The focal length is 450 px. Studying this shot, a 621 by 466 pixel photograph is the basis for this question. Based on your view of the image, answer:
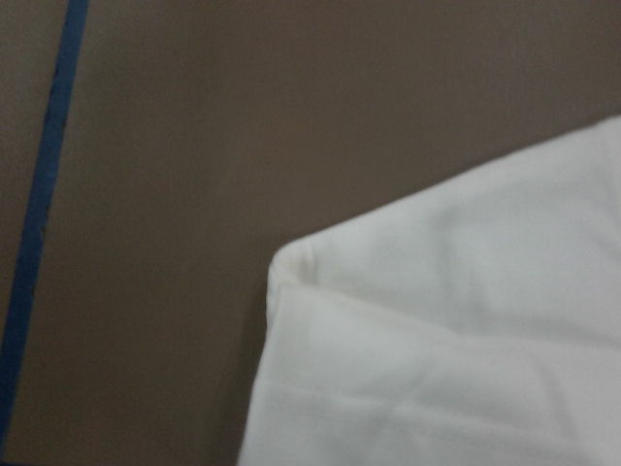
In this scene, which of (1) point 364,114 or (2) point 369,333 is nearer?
(2) point 369,333

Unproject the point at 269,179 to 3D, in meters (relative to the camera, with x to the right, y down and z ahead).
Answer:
(-0.018, -0.025, 0.199)

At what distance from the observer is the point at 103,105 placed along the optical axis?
0.711 ft

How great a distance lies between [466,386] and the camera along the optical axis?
16.8cm

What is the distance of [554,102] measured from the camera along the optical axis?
20.1 cm

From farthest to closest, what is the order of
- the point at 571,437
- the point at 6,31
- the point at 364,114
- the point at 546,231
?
the point at 6,31 → the point at 364,114 → the point at 546,231 → the point at 571,437

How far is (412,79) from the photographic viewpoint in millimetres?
208

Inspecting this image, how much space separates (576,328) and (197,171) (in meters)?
0.169

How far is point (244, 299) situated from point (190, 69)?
115 millimetres

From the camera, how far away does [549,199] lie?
0.612 ft

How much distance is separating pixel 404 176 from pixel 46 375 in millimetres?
171

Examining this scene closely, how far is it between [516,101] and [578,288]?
8.6 centimetres

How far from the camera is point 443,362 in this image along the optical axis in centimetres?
17.0

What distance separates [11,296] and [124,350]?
5.8cm

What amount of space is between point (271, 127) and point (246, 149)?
0.60 inches

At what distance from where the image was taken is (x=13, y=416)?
0.182m

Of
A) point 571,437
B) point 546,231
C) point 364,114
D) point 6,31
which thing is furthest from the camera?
point 6,31

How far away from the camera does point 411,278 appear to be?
18.1 cm

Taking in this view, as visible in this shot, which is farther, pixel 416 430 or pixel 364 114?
pixel 364 114

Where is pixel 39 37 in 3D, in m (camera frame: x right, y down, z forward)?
(-0.139, -0.102, 0.230)

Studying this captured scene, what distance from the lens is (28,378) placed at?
185 mm

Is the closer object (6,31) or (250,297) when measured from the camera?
(250,297)

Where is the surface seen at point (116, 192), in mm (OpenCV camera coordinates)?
(-88, -19, 204)
